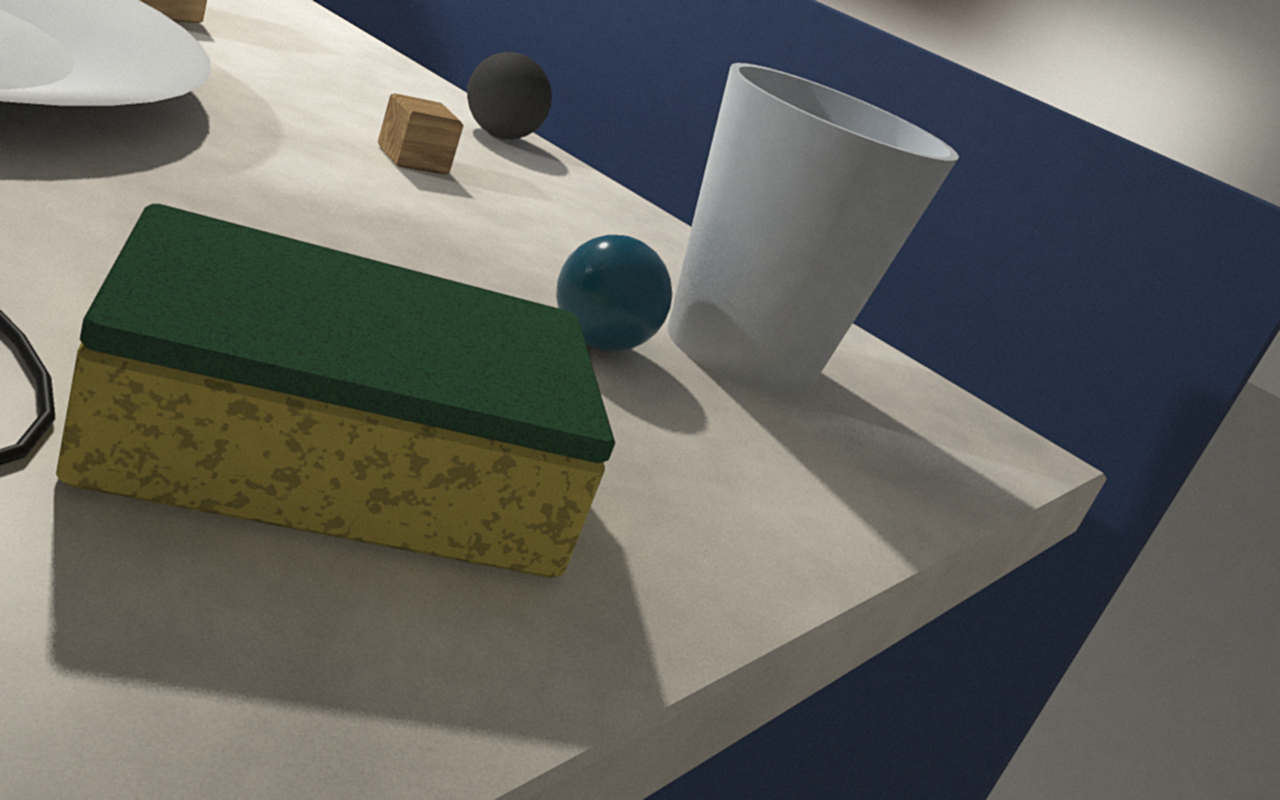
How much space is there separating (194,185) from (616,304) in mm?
156

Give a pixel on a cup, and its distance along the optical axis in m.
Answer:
(795, 225), 0.405 m

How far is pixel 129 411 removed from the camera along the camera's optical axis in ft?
0.81

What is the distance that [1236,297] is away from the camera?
55.4cm

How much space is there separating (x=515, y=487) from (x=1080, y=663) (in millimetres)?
1903

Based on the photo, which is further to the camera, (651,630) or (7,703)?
(651,630)

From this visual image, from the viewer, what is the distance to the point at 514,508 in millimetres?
273

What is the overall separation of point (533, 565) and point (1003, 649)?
1.420ft

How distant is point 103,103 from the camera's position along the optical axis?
40.9 centimetres

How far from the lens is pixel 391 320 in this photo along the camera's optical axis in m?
0.29

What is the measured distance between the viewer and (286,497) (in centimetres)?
26.2

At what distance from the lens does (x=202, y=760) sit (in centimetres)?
20.3

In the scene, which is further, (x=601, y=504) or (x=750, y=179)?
(x=750, y=179)

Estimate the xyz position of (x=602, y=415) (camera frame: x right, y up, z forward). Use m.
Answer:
(-0.009, -0.004, 0.281)

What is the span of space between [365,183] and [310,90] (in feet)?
0.39

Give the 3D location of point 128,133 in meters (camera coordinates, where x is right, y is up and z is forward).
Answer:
(-0.188, 0.098, 0.445)

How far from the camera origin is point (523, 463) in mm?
268

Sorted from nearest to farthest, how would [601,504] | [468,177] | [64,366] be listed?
1. [64,366]
2. [601,504]
3. [468,177]
